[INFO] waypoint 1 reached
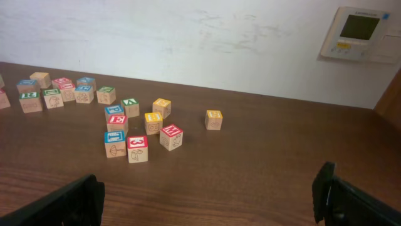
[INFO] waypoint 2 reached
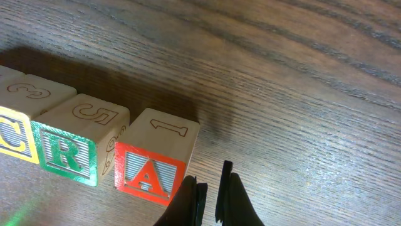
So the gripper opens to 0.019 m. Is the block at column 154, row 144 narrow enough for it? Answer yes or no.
No
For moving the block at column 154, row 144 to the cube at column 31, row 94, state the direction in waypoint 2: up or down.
Up
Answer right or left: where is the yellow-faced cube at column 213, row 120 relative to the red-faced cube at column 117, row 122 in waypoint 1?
Right
